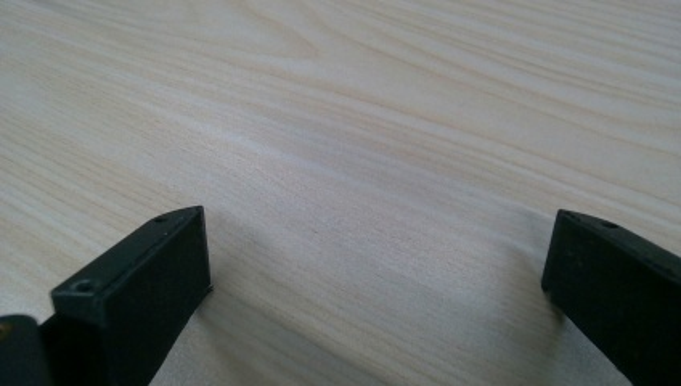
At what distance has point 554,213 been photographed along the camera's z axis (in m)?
0.109

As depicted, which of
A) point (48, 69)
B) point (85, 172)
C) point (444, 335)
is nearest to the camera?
point (444, 335)

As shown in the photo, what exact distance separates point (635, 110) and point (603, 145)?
0.076 ft

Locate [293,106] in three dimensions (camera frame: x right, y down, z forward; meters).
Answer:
(-0.017, -0.031, 0.127)

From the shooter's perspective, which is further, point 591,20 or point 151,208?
point 591,20

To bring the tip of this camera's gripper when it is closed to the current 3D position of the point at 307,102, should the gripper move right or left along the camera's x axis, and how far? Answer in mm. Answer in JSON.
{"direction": "left", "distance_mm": 21}

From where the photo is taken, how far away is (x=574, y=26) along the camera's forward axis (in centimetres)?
14.7

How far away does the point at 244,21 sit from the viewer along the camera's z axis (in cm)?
14.8

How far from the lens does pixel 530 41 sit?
143mm

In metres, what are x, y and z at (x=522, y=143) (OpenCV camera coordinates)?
(0.063, -0.017, 0.120)

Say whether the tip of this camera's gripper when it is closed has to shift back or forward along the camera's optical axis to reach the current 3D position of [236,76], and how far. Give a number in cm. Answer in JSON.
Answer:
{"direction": "forward", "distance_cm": 2.2}

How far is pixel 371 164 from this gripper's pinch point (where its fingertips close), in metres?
0.016

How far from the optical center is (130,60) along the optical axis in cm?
13.8

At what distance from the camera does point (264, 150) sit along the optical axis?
0.119 metres

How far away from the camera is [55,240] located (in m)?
0.105

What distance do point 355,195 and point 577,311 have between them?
0.064m

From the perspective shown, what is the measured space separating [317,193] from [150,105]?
7.2cm

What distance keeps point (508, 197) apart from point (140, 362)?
0.348 ft

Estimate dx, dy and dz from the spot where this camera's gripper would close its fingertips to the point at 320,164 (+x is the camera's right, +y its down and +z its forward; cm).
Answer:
(-1.5, -1.6, 0.4)

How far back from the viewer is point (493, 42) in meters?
0.143

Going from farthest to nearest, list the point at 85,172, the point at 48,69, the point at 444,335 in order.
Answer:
the point at 48,69
the point at 85,172
the point at 444,335

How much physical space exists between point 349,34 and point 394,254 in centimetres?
9.4

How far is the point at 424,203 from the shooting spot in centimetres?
11.0

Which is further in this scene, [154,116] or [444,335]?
[154,116]

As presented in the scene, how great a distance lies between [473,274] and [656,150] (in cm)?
8.2

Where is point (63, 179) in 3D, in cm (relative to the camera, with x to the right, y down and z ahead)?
(-9.1, -0.4, 11.5)

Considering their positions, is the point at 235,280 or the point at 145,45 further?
the point at 145,45
